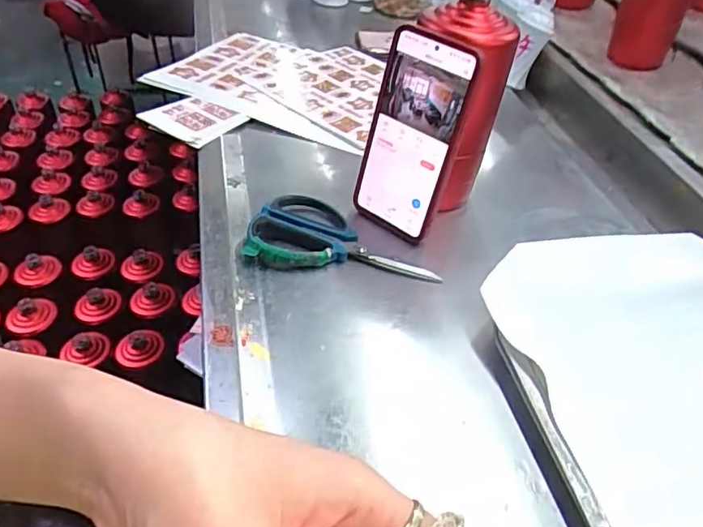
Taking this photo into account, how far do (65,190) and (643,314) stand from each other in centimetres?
117.9

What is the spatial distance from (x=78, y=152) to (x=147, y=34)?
1.326 feet

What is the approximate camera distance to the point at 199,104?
0.656m

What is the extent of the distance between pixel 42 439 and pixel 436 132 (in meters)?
0.362

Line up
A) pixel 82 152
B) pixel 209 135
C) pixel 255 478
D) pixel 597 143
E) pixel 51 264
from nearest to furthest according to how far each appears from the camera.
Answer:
pixel 255 478, pixel 209 135, pixel 597 143, pixel 51 264, pixel 82 152

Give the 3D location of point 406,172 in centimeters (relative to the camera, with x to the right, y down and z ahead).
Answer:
(4.8, -7.9, 49.8)

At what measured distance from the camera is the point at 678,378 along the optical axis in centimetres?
45.0

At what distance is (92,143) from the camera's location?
138.6cm

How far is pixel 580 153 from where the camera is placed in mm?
725

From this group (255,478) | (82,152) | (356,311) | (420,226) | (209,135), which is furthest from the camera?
(82,152)

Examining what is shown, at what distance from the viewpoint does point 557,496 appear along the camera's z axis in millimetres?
343

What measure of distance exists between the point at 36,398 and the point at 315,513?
109 millimetres

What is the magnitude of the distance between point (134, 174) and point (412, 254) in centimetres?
99.9

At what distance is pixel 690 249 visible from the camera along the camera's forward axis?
0.481 meters

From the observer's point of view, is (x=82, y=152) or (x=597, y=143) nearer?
(x=597, y=143)

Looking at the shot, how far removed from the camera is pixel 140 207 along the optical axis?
122.2 centimetres

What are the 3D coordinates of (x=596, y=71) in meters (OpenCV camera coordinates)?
(0.333, -0.261, 0.779)

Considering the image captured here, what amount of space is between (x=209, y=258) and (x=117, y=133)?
3.602ft

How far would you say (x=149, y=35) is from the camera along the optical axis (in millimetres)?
1563

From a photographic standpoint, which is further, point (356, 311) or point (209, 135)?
point (209, 135)

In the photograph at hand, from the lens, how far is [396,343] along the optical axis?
0.427m

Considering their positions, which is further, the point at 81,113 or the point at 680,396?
the point at 81,113

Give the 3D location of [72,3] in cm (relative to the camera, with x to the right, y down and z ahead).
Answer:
(-70.9, -66.1, 147.1)
